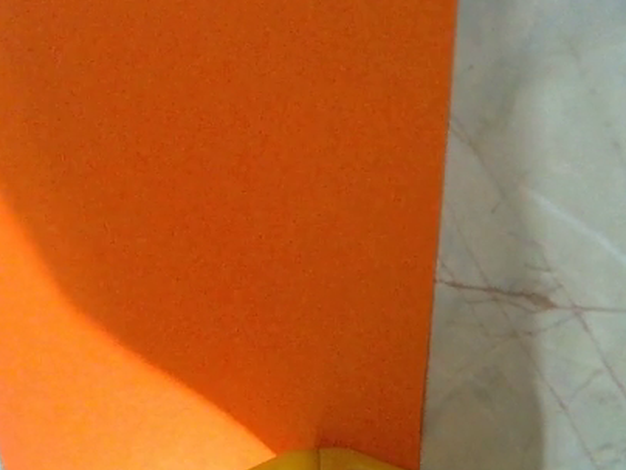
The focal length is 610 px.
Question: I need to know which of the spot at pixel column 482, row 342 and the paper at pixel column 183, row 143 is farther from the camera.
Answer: paper at pixel column 183, row 143

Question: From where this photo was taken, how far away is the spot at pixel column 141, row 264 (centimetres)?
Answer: 10.6

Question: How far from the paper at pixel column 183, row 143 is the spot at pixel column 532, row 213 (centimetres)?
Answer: 5.1

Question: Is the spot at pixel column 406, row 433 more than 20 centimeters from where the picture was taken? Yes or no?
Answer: no

